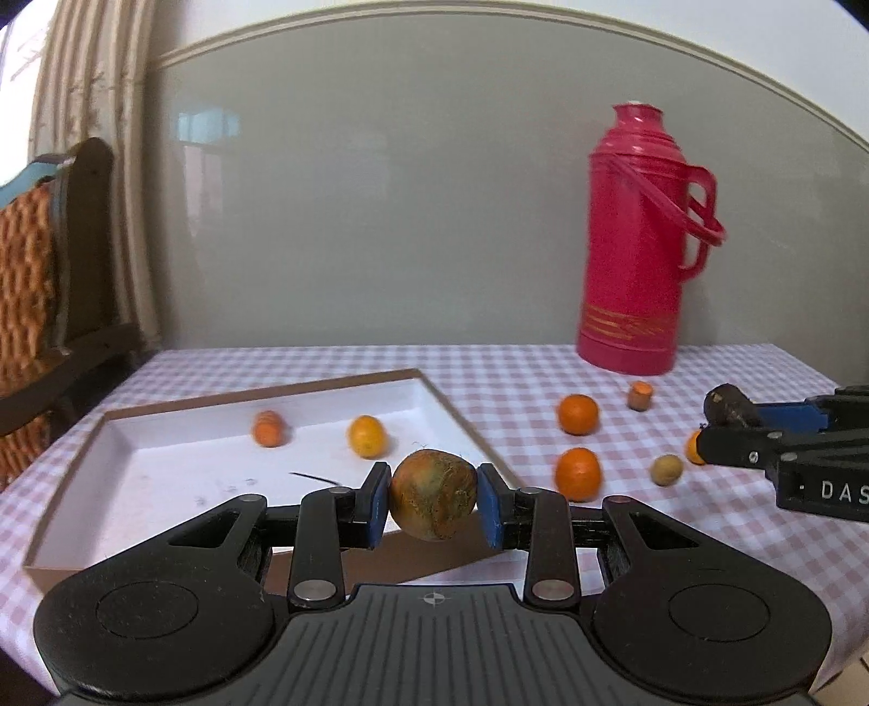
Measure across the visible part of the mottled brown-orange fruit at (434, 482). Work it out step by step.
Real size ~ 3.3 cm
Endpoints: (427, 541), (439, 450)
Size in pixels = sqrt((439 - 427)**2 + (541 - 450)**2) = 92 px
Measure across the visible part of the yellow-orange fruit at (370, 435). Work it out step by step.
Real size ~ 3.2 cm
Endpoints: (350, 446), (384, 429)
Size in pixels = sqrt((384 - 350)**2 + (446 - 429)**2) = 38 px
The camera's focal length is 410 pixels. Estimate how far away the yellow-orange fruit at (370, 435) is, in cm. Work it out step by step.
Depth = focal length * real size / size in pixels = 410 * 3.2 / 38 = 34.5 cm
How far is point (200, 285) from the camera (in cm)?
60.5
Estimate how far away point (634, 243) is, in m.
0.445
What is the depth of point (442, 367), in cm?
52.7
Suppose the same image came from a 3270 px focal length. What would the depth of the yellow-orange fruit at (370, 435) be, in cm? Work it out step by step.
Depth = focal length * real size / size in pixels = 3270 * 3.2 / 38 = 275.4 cm
